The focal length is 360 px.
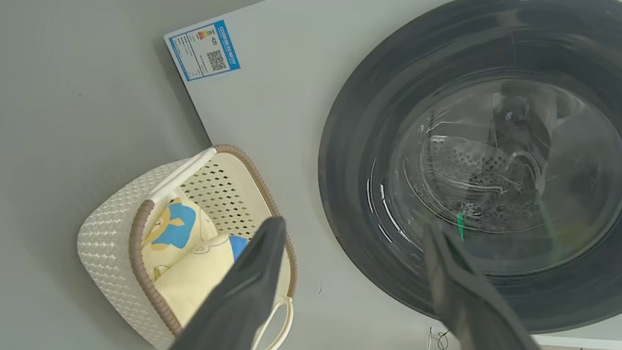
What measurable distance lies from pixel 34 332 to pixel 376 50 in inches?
18.75

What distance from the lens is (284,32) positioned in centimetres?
46.4

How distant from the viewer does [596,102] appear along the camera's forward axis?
1.201 ft

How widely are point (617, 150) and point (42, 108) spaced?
0.66m

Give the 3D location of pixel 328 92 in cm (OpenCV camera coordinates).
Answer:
(2.4, -10.9, 48.1)

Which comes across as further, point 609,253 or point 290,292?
point 290,292

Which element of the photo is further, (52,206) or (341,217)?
(341,217)

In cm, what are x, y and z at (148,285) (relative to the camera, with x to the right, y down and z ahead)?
(-15.8, 10.8, 37.0)

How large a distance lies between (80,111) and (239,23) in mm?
221

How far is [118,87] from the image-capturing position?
1.649 feet

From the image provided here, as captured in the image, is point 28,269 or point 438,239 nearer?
point 438,239

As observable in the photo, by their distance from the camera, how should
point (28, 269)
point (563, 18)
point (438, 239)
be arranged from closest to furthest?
point (438, 239) < point (563, 18) < point (28, 269)

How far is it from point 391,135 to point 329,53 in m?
0.13

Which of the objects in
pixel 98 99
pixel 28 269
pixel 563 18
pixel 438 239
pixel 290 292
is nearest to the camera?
pixel 438 239

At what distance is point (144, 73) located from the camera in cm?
53.8

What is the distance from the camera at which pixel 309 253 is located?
65.2cm

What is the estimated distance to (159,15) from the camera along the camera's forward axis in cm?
57.1

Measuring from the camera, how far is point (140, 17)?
0.54 m

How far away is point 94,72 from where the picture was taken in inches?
18.79

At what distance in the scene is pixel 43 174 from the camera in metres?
0.42

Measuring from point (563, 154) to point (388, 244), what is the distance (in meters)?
0.27

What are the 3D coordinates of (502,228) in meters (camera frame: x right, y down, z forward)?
(0.285, 0.080, 0.511)

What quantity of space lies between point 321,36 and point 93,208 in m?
0.34
